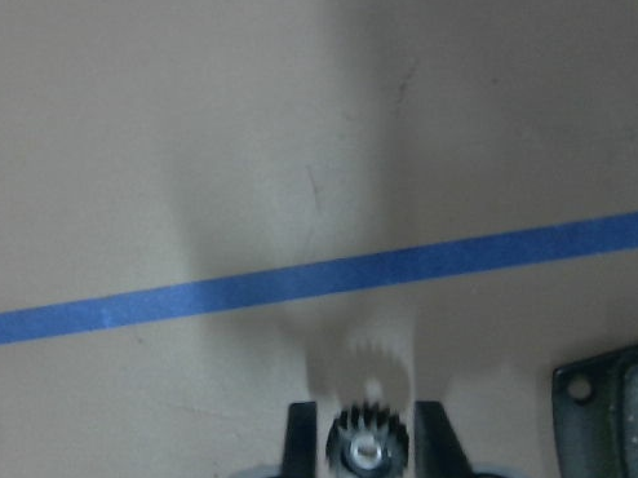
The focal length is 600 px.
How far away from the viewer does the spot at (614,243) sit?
166 mm.

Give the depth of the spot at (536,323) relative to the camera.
172 mm.

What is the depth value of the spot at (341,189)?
172 mm.

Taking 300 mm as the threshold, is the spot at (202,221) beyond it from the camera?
No.

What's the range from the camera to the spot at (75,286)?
184 mm.

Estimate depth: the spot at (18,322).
188 mm.

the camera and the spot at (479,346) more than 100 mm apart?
Yes.

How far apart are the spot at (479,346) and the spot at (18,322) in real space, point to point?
141 mm.

